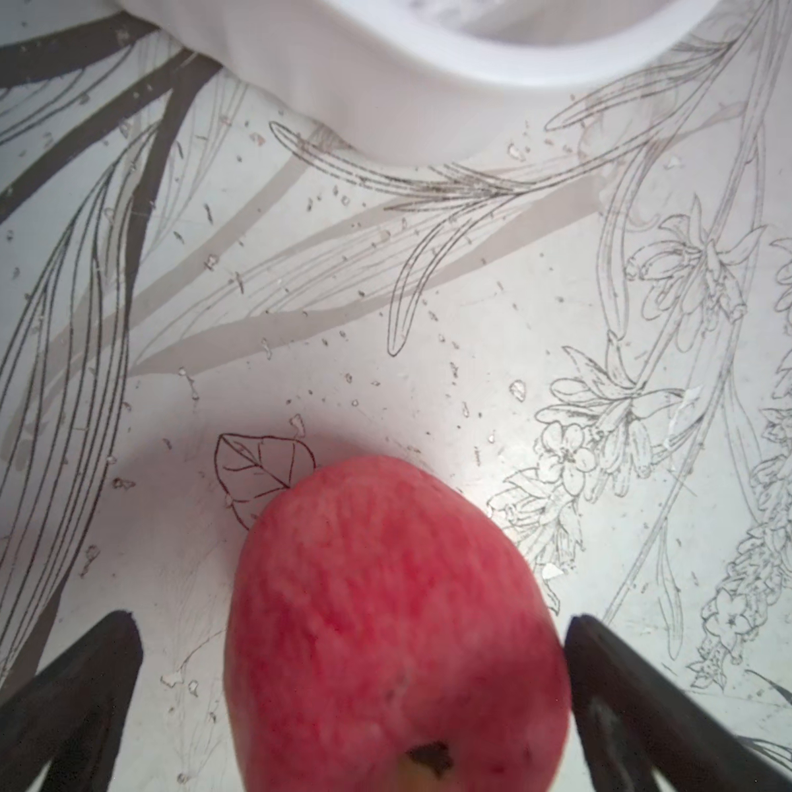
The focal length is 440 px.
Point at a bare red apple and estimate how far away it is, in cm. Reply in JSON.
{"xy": [394, 617], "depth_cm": 7.3}
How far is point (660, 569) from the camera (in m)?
0.152
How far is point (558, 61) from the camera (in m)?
0.071
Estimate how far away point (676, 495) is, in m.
0.151
